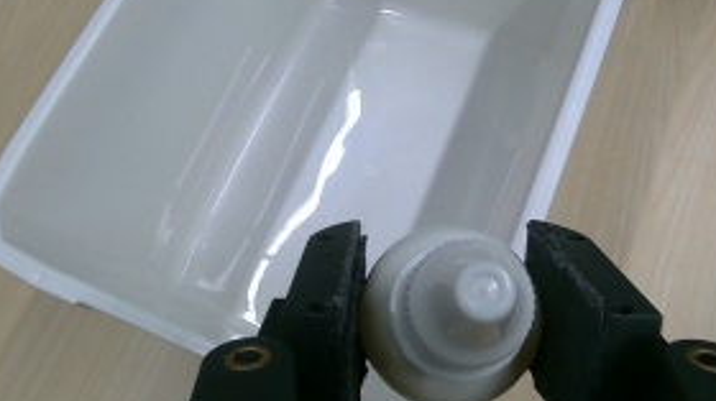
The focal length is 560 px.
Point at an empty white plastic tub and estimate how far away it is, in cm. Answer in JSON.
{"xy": [47, 146], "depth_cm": 20.7}
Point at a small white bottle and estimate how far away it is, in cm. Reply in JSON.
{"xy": [448, 317], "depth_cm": 8.1}
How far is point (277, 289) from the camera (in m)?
0.307
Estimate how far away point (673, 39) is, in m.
0.343
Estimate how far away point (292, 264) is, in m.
0.311
